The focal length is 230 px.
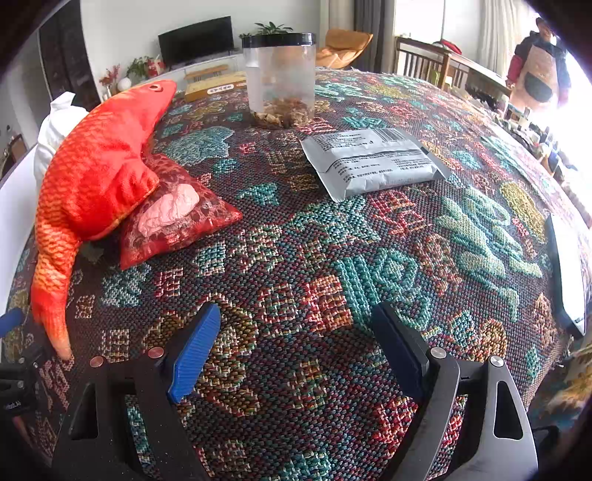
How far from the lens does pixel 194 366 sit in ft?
0.25

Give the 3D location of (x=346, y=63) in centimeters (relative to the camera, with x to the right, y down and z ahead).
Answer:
(45.8, -156.1, 145.9)

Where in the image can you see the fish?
(96, 178)

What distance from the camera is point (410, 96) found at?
0.36 metres

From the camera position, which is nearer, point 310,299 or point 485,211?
point 310,299

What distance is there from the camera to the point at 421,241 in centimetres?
14.1

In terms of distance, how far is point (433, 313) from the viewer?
4.34 inches

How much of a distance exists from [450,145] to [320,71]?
16.59 inches

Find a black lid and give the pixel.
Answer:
[279, 40]

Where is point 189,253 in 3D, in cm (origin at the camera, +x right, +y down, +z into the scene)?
(-7.0, 0.6, 14.2)

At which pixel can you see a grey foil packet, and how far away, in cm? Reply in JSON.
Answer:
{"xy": [370, 159], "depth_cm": 16.6}

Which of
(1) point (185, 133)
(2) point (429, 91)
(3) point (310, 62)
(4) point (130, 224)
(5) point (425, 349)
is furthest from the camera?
(2) point (429, 91)

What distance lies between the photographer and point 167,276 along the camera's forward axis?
132 millimetres

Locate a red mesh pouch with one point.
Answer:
(178, 218)

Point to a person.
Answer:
(537,63)

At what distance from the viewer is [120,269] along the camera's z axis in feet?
0.44

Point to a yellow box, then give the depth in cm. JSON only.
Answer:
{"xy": [215, 87], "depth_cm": 35.7}

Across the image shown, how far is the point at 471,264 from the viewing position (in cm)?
12.7

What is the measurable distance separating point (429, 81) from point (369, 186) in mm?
2216

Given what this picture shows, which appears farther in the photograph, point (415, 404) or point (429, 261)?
point (429, 261)

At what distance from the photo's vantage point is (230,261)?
13.7 cm

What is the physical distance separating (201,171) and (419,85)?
0.64m

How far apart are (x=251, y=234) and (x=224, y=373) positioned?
0.09 metres
